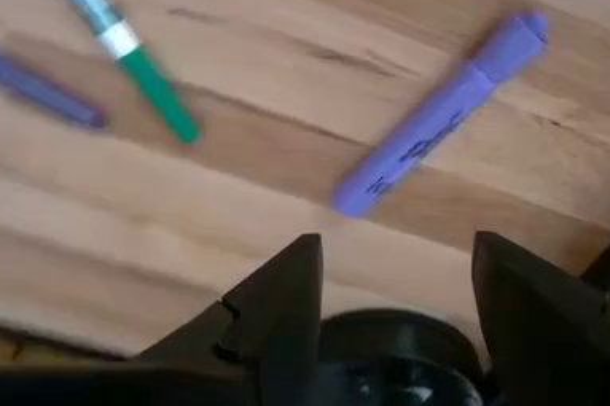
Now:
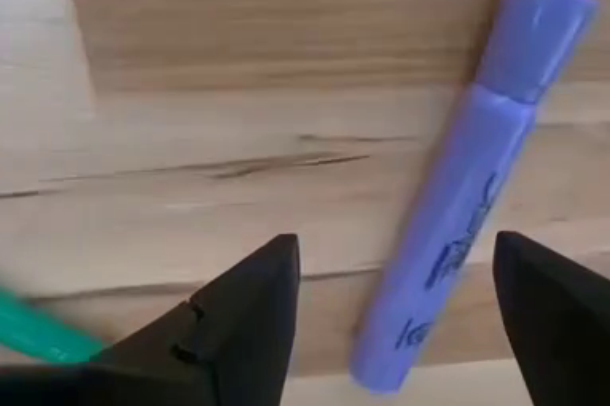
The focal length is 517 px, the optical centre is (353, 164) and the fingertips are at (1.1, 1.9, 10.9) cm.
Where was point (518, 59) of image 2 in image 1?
[498, 57]
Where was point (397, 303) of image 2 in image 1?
[376, 167]
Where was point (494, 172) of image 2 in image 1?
[460, 111]
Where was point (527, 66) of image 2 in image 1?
[502, 63]
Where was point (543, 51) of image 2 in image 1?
[512, 58]
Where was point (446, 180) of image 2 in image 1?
[432, 107]
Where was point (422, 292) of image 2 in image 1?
[396, 162]
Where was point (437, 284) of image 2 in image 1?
[406, 160]
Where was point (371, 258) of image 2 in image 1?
[371, 137]
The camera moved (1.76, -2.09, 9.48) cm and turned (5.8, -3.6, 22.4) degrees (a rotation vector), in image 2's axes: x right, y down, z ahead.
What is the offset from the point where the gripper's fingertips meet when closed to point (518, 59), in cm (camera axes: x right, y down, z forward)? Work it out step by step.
In image 1: (498, 57)
Lens distortion: small
Corrected for the turn = (498, 57) rotated by (-5.8, 3.6, -22.4) degrees = (488, 55)
Shift in x = 488 - 518 = -30 px
Pixels from centre = 488 - 353 = 135 px
Depth = (focal length × move right - pixels from centre × move ahead) / shift = (517 × 1.76 - 135 × 9.48) / (-30) = (909.92 - 1279.8) / (-30) = -369.88 / (-30) = 12.3 cm
Right of the camera = (x - centre x) × depth / focal length = (518 - 353) × 12.3 / 517 = 3.9 cm
Down from the camera = (y - centre y) × depth / focal length = (59 - 164) × 12.3 / 517 = -2.5 cm
Offset = (right, down, depth) - fingertips = (3.9, -2.5, 12.3) - (1.1, 1.9, 10.9) = (2.8, -4.4, 1.4) cm
Would closing now pinch that exact spot? no
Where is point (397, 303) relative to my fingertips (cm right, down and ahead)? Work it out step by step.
In image 1: (376, 167)
Lens distortion: small
Corrected for the turn = (376, 167) rotated by (-5.8, 3.6, -22.4) degrees = (418, 203)
Shift in y = 203 - 303 = -100 px
Pixels from centre = 203 - 164 = 39 px
Depth = (focal length × move down - pixels from centre × move ahead) / shift = (517 × (-2.09) - 39 × 9.48) / (-100) = (-1080.53 - 369.72) / (-100) = -1450.25 / (-100) = 14.5 cm
Right of the camera = (x - centre x) × depth / focal length = (397 - 353) × 14.5 / 517 = 1.2 cm
Down from the camera = (y - centre y) × depth / focal length = (303 - 164) × 14.5 / 517 = 3.9 cm
Offset = (right, down, depth) - fingertips = (1.2, 3.9, 14.5) - (1.1, 1.9, 10.9) = (0.1, 2.0, 3.6) cm
Would closing now pinch that exact spot? no
